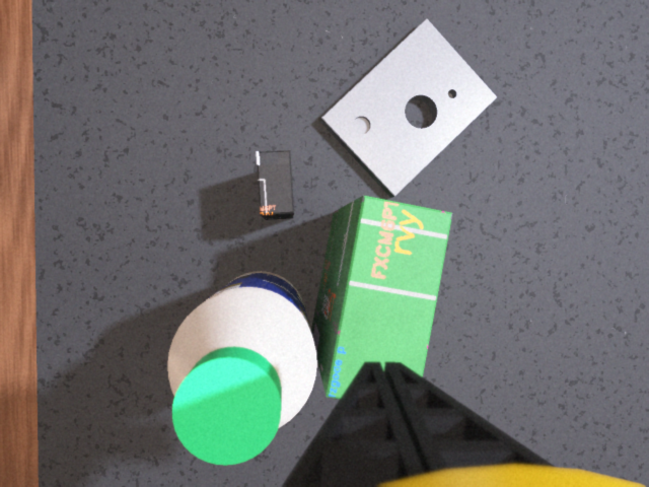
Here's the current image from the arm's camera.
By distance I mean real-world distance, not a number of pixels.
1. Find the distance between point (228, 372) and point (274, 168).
11.5 cm
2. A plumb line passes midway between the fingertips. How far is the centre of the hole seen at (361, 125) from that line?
10.8 cm
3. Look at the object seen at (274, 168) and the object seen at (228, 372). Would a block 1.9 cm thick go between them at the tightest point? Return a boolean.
True
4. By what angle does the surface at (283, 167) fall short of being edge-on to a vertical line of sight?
90°
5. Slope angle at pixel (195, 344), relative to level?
63°
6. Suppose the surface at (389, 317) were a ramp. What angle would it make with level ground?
0°
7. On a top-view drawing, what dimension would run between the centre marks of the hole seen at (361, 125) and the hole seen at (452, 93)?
6.0 cm
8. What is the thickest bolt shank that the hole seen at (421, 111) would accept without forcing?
2.0 cm
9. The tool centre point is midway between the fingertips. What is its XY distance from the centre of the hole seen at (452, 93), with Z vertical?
14.9 cm
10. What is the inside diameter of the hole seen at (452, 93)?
0.6 cm
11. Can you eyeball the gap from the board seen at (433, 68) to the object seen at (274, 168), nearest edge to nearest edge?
3.4 cm
